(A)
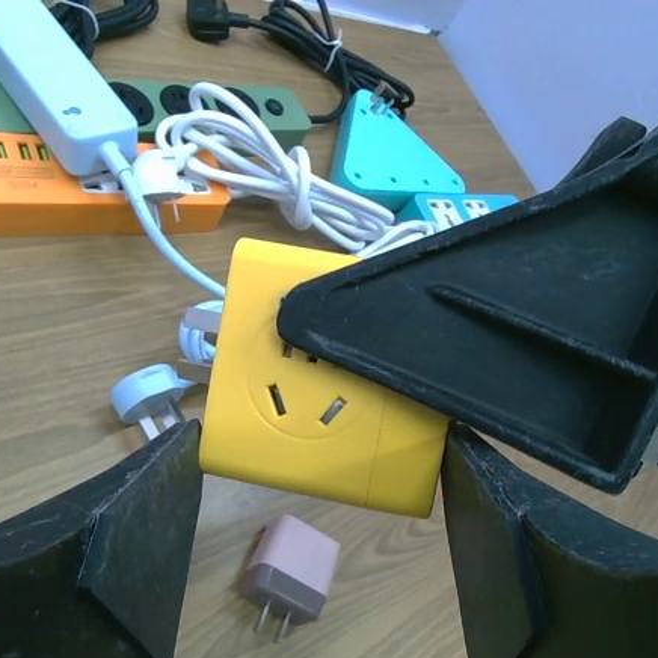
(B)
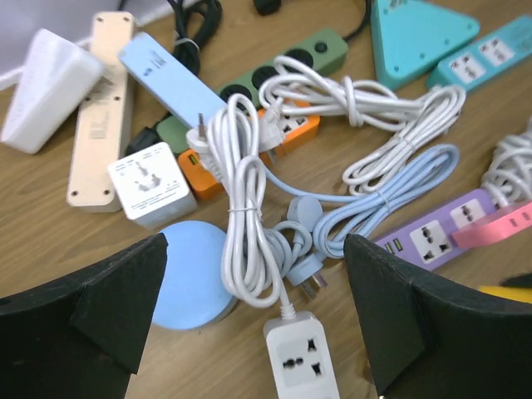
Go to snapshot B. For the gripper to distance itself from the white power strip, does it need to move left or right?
right
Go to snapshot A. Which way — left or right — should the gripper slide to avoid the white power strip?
right
